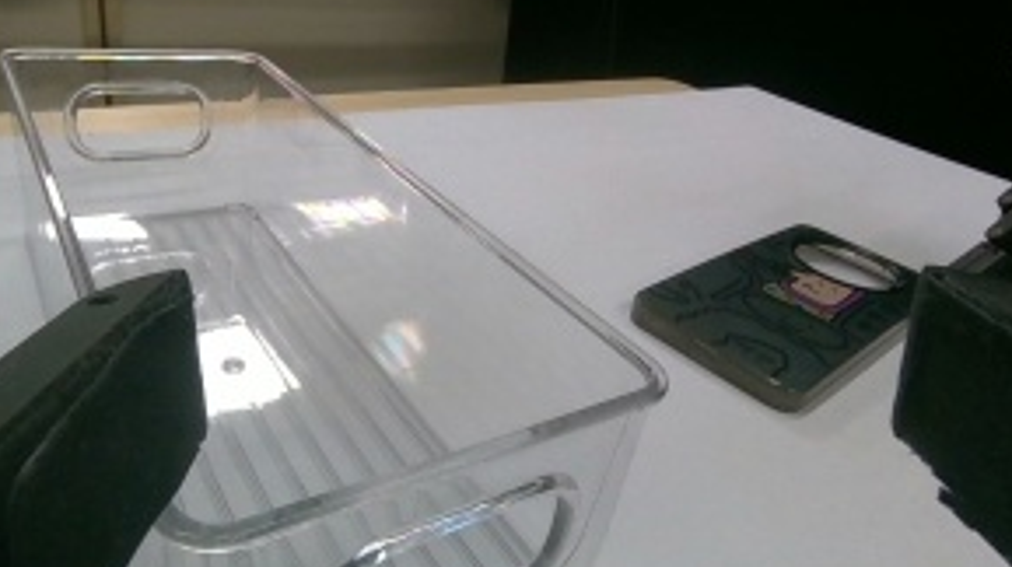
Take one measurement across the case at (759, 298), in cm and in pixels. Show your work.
Physical span ≈ 8.2 cm
Opposite edges: (695, 266), (876, 356)
Apparent span = sqrt((876 - 695)^2 + (356 - 266)^2) = 202 px
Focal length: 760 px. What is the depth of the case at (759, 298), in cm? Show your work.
Depth = focal length * physical span / apparent span = 760 * 8.2 / 202 = 30.9 cm
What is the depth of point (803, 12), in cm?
139.3
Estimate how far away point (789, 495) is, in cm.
23.8
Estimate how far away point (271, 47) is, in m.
1.652
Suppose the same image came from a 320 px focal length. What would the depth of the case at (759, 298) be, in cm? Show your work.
Depth = focal length * physical span / apparent span = 320 * 8.2 / 202 = 13.0 cm
